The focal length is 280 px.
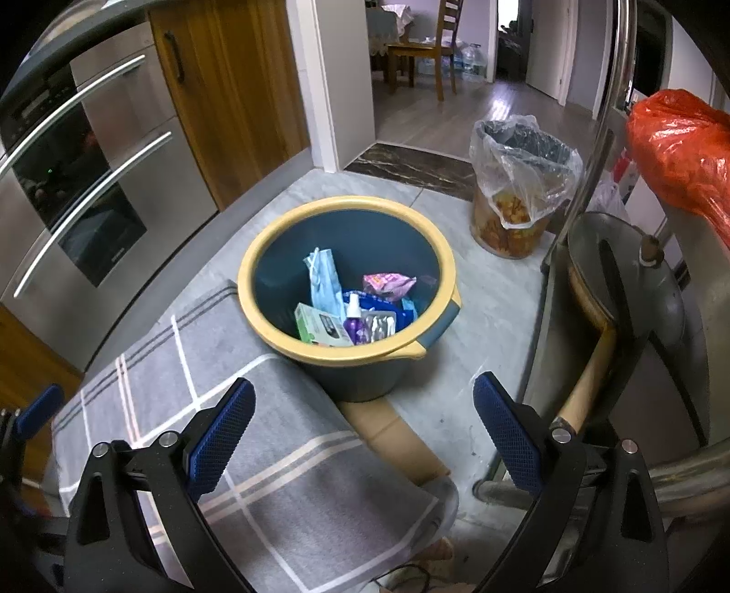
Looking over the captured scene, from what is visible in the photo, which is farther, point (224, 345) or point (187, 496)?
point (224, 345)

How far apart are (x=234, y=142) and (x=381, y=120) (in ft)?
3.051

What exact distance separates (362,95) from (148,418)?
111.9 centimetres

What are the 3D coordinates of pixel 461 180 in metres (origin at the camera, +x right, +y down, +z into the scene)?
(0.333, -0.418, 0.868)

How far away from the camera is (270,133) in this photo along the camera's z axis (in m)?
0.718

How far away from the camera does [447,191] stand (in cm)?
83.0

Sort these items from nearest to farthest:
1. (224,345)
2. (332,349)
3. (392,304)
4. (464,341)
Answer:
1. (332,349)
2. (224,345)
3. (392,304)
4. (464,341)

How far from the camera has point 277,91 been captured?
0.645m

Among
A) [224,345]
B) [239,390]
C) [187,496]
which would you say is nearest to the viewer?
[187,496]

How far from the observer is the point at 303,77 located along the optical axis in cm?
66.7

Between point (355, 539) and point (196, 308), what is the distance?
342 millimetres

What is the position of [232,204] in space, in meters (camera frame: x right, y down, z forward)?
(-0.389, -0.284, 0.722)

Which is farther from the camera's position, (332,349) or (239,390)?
(332,349)

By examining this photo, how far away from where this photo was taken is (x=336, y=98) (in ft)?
2.423

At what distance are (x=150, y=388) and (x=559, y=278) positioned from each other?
0.718 metres

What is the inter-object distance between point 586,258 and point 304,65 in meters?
0.907

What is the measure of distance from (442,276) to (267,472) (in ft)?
0.912

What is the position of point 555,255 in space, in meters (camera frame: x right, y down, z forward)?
(0.417, -0.101, 0.506)

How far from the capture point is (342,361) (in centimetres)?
24.8

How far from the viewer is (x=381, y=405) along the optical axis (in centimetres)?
47.5

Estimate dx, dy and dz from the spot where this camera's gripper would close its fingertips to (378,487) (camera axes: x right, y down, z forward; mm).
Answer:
(12, 142, 97)

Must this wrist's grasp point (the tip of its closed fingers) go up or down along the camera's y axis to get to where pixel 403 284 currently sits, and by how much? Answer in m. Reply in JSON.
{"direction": "up", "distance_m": 0.062}

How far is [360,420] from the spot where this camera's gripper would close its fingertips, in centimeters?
37.4

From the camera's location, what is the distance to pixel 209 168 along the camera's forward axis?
593 mm

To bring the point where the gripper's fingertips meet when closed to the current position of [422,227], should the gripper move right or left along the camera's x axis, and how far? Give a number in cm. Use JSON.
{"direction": "right", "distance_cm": 7.5}

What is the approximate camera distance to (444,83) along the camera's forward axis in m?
1.848

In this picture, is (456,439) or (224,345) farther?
(456,439)
